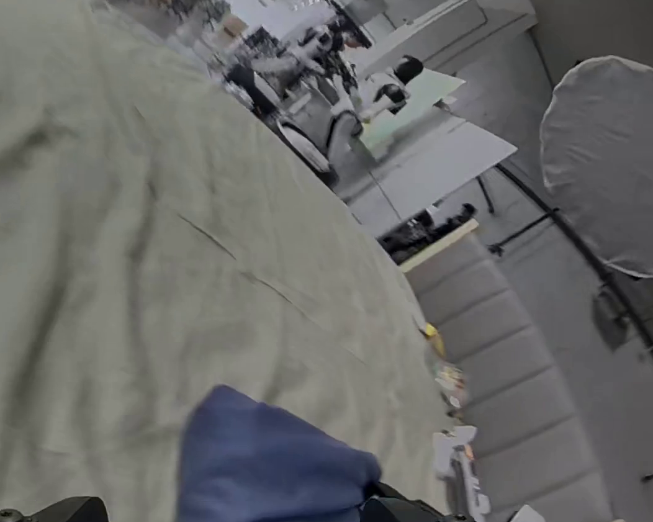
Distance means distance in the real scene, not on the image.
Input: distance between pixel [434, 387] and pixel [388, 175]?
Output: 126.6 in
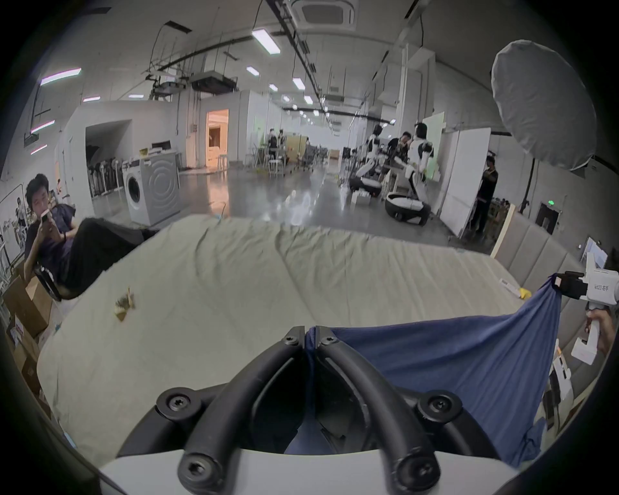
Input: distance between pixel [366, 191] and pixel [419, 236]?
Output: 68.4 in
